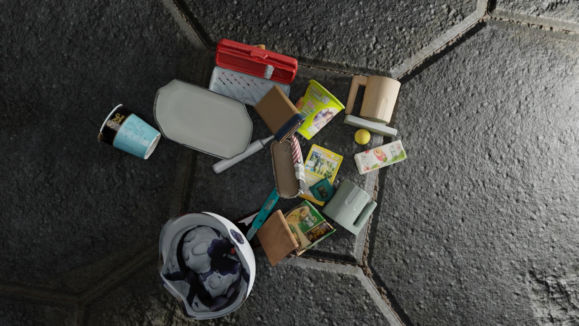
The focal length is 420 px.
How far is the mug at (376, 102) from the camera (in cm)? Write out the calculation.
Endpoints: (349, 91), (395, 102)
Actual size: about 12.1 cm
Apparent size = sqrt((395 - 349)^2 + (102 - 91)^2) = 47 px
Depth = focal length * actual size / apparent size = 420 * 12.1 / 47 = 108.1 cm
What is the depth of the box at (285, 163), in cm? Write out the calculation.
Endpoints: (284, 139), (292, 198)
Actual size: about 14.7 cm
Apparent size = sqrt((292 - 284)^2 + (198 - 139)^2) = 60 px
Depth = focal length * actual size / apparent size = 420 * 14.7 / 60 = 102.9 cm
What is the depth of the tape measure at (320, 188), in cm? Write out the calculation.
Endpoints: (313, 196), (332, 185)
Actual size: about 5.5 cm
Apparent size = sqrt((332 - 313)^2 + (196 - 185)^2) = 22 px
Depth = focal length * actual size / apparent size = 420 * 5.5 / 22 = 105.0 cm
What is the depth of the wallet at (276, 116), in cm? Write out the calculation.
Endpoints: (264, 95), (294, 133)
Actual size: about 11.6 cm
Apparent size = sqrt((294 - 264)^2 + (133 - 95)^2) = 48 px
Depth = focal length * actual size / apparent size = 420 * 11.6 / 48 = 101.5 cm
